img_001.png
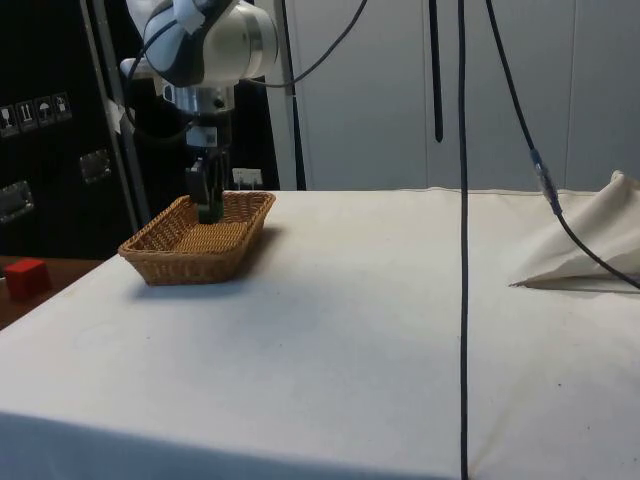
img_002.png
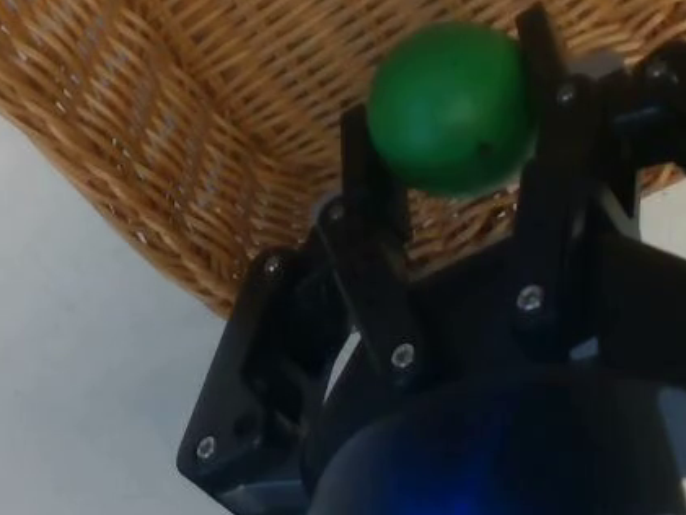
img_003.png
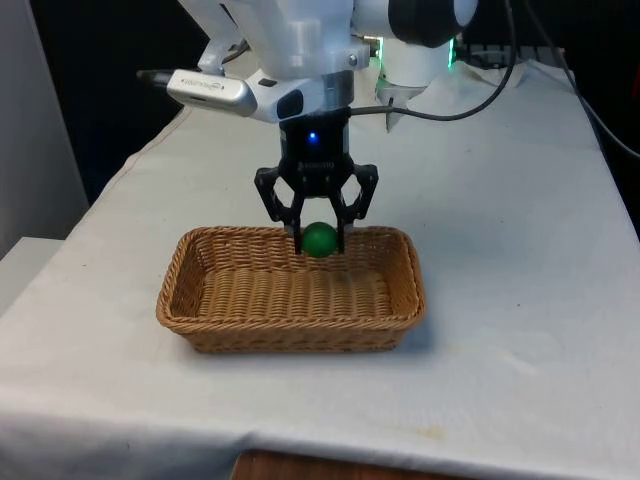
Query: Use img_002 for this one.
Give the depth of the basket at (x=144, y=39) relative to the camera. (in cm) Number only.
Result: 31.2
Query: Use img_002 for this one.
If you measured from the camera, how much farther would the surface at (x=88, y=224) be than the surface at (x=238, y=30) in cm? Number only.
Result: 7.0
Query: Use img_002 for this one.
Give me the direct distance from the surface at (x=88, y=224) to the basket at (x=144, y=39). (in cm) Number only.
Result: 9.8
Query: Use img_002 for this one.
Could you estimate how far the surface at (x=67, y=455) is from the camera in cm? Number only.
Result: 46.8
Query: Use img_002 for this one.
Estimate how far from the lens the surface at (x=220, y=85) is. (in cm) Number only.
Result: 32.6
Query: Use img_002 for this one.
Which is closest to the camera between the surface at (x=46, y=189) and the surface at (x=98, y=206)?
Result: surface at (x=98, y=206)
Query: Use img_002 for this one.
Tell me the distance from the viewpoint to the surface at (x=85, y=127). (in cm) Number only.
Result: 29.2
